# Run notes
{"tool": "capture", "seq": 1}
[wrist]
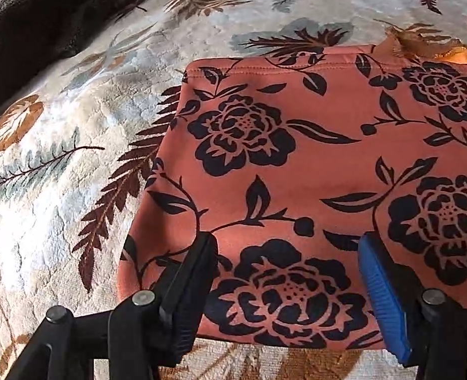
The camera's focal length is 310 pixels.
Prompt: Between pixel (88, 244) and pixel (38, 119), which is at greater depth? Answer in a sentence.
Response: It's pixel (38, 119).

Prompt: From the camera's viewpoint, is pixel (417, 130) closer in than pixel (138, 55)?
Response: yes

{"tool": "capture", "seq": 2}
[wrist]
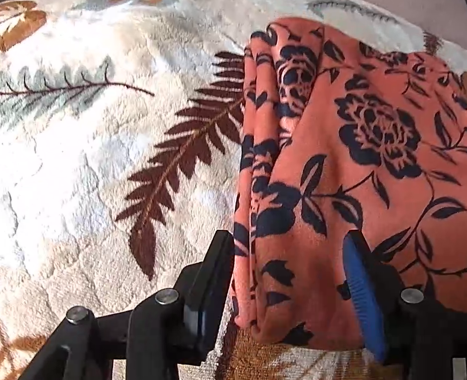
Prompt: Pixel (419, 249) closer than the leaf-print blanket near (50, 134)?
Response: yes

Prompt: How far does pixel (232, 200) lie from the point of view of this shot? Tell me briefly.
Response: 7.4 in from the camera.

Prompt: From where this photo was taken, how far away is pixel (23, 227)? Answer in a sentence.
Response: That's 5.7 in.

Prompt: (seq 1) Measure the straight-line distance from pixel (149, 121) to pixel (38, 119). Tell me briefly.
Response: Around 7.3 in.

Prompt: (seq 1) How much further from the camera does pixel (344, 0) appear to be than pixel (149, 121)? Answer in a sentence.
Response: My estimate is 3.4 in.

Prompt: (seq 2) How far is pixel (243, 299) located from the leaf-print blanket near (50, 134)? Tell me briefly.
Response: About 6.3 in, straight-line.

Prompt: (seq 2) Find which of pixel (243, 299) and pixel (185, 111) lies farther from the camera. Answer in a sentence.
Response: Pixel (185, 111) is the more distant one.

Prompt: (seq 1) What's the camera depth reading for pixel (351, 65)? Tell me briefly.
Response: 9.3 in or so.

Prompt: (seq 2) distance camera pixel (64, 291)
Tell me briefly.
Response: Roughly 5.3 in.

